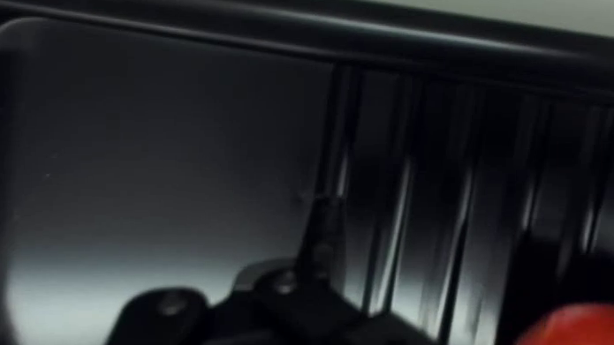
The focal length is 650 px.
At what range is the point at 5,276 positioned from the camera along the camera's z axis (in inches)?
8.17

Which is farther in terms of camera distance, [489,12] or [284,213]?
[284,213]

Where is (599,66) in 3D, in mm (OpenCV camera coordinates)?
(65, -23, 136)

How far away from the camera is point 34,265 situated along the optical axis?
205mm

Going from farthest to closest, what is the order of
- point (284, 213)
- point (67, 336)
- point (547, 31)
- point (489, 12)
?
point (67, 336)
point (284, 213)
point (489, 12)
point (547, 31)

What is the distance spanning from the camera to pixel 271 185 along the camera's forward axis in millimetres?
186

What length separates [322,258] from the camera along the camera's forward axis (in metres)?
0.13

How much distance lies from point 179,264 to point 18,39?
7.7 centimetres

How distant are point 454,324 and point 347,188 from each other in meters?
0.05

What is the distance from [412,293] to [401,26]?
3.14 inches

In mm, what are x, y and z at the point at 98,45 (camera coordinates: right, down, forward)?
(-57, -35, 186)

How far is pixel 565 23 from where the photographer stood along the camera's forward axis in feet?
0.53

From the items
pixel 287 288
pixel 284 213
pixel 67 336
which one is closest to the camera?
pixel 287 288

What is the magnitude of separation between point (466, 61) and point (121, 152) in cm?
10.3

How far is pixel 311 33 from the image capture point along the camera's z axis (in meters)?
0.15

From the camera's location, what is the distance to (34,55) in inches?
7.49

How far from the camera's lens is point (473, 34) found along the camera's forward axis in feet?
0.46

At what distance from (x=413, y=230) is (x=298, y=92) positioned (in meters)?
0.05

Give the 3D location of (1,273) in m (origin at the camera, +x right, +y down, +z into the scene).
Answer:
(-0.089, 0.030, 0.208)

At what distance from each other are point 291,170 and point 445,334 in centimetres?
6.5

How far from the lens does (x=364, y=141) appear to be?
178 mm

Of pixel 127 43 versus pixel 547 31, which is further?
pixel 127 43
